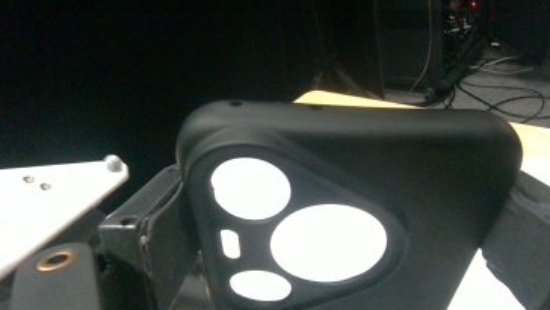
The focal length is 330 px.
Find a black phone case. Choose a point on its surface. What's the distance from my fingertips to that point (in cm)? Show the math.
Where the fingertips would meet: pixel (329, 178), depth ≈ 11.2 cm
Black phone case: pixel (346, 229), depth ≈ 8.0 cm
Ahead = object depth − fingertip depth = 8.0 − 11.2 = -3.2 cm
Right of the fingertips ≈ 0.2 cm
Down from the fingertips ≈ 1.0 cm
Total distance = √(ahead² + right² + down²) = √((-3.2)² + 0.2² + 1.0²) = 3.4 cm
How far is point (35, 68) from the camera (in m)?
0.78
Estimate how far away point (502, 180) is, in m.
0.07
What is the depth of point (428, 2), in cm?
133.8
